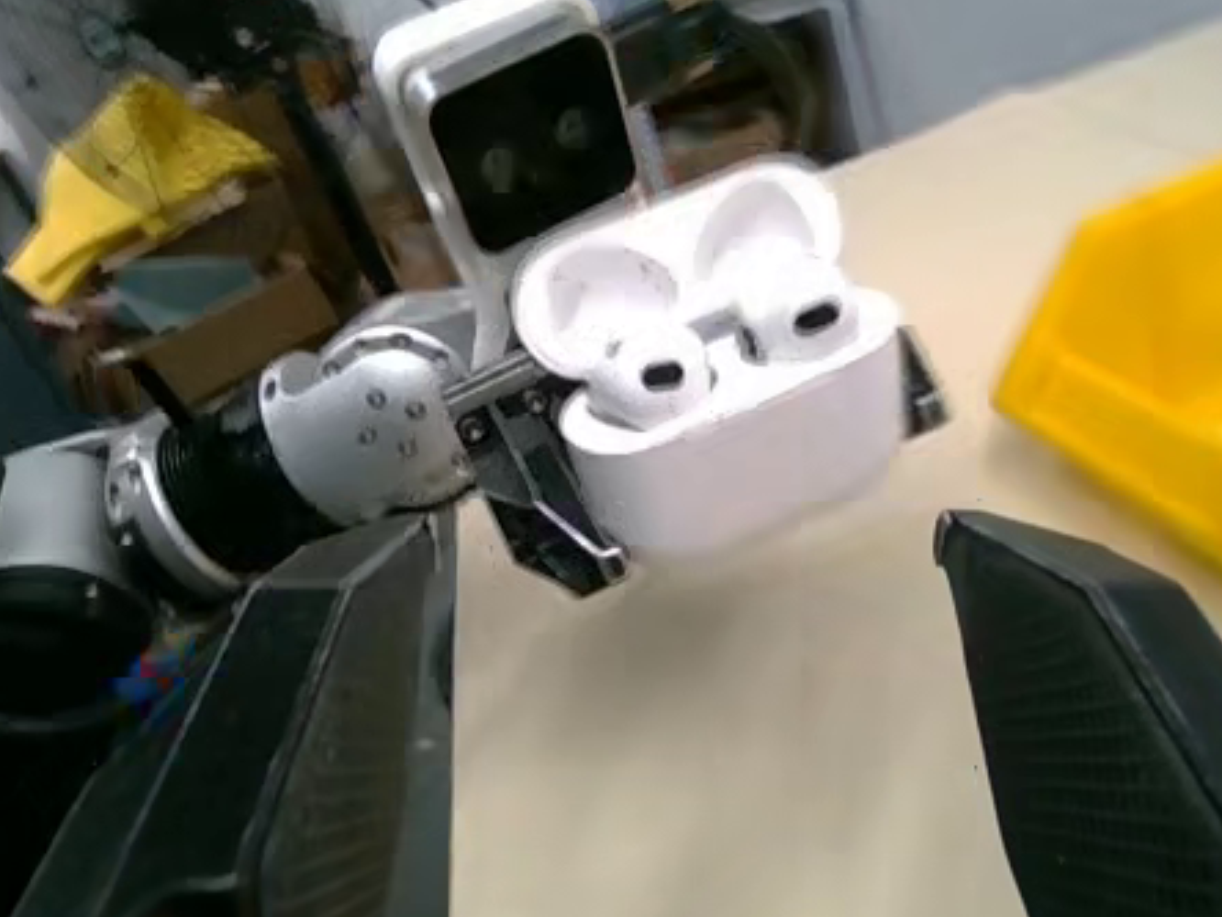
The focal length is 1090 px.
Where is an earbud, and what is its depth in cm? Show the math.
Pixel: (653, 375)
Opposite edges: (593, 406), (704, 351)
Size in pixels = sqrt((704 - 593)^2 + (406 - 351)^2) = 124 px
Actual size ≈ 2.4 cm
Distance = focal length * actual size / size in pixels = 1090 * 2.4 / 124 = 21.1 cm
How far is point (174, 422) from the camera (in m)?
0.34
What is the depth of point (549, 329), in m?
0.22
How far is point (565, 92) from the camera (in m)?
0.22
